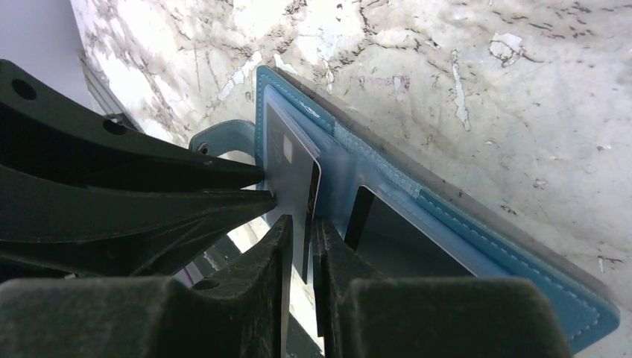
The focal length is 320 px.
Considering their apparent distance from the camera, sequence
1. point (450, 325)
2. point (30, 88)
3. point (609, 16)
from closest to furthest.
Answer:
1. point (450, 325)
2. point (609, 16)
3. point (30, 88)

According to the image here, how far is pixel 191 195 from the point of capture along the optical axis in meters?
0.146

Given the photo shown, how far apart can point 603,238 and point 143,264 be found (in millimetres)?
169

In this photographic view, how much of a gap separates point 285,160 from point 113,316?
0.424 ft

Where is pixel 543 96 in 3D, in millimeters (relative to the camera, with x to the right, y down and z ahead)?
(57, -22, 81)

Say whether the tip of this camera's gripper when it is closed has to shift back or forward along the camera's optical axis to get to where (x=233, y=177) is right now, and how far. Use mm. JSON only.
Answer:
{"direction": "forward", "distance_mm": 25}

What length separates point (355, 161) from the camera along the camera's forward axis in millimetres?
128

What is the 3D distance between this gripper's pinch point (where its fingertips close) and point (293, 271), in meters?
0.079

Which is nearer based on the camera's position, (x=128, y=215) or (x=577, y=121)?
(x=577, y=121)

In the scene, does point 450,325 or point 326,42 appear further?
point 326,42

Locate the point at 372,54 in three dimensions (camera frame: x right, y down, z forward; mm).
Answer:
(19, -45, 115)

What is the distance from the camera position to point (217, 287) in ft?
0.231

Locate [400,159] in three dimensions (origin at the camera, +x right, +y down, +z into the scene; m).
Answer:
(0.031, -0.008, 0.121)

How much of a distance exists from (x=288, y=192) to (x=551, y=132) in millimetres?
113

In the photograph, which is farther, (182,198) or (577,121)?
(182,198)

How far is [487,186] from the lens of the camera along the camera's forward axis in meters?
0.100

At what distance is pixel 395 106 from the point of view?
0.378ft

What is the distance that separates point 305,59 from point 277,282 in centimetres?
9.7

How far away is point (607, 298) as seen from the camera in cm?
8.6

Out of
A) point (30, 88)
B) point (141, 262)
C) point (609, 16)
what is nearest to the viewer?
point (609, 16)

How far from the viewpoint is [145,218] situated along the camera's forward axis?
0.419ft

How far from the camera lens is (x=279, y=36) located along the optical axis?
0.149 meters

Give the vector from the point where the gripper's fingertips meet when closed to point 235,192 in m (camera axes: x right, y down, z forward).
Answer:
(-0.035, -0.013, 0.014)

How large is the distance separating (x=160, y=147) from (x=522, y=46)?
14.3 centimetres

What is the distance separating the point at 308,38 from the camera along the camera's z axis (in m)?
0.135

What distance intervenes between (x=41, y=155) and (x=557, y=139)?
0.559 ft

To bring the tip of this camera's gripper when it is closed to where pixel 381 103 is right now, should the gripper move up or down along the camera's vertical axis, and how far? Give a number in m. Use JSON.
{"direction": "up", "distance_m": 0.047}
